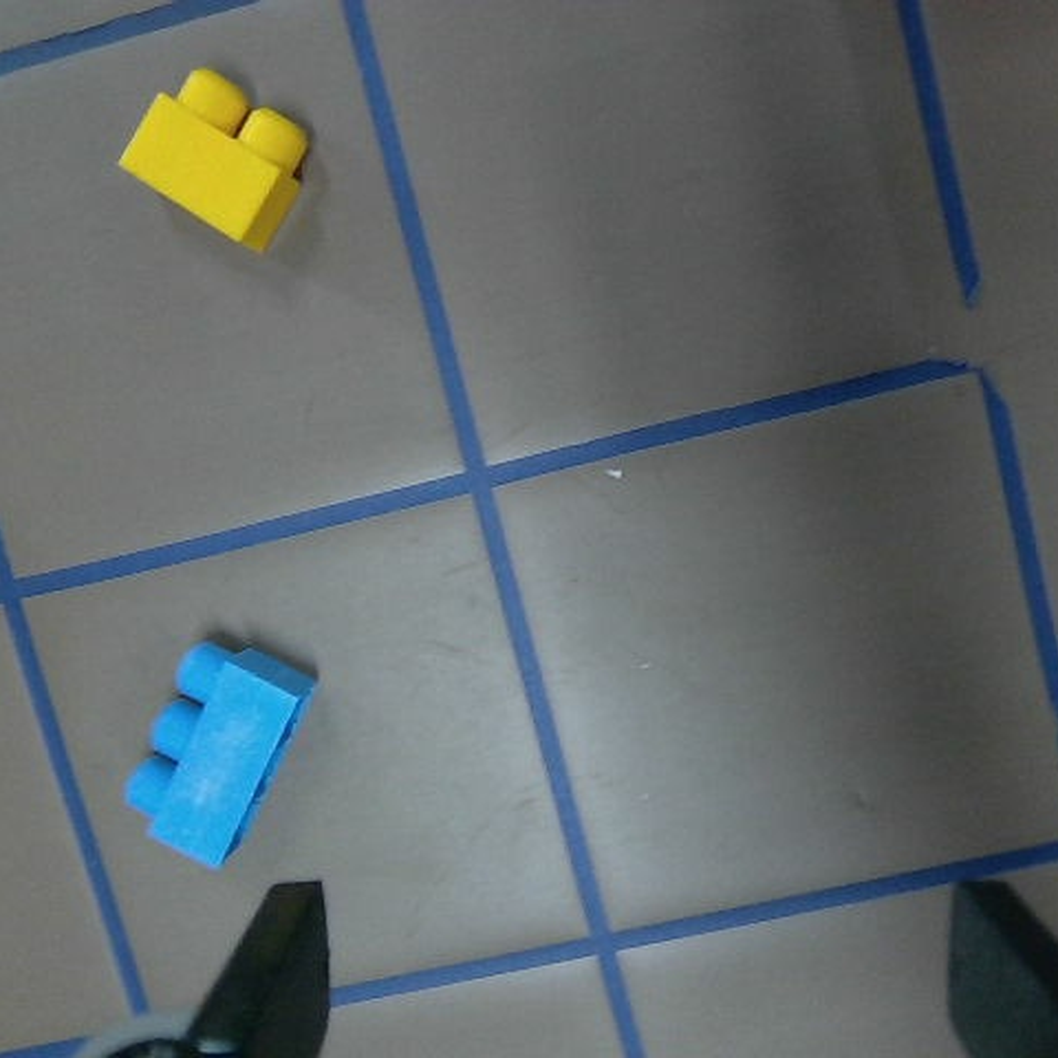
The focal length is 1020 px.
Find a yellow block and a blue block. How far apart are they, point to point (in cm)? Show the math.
Yellow block: pixel (234, 181), depth ≈ 44.4 cm
Blue block: pixel (219, 739), depth ≈ 47.1 cm
Gap across the image ≈ 24.8 cm
Depth gap = 47.1 − 44.4 = 2.7 cm
Distance = √(gap across the image² + depth gap²) = √(24.8² + 2.7²) = 24.9 cm
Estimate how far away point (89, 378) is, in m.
0.487
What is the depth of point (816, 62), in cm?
45.6
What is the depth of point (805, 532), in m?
0.478
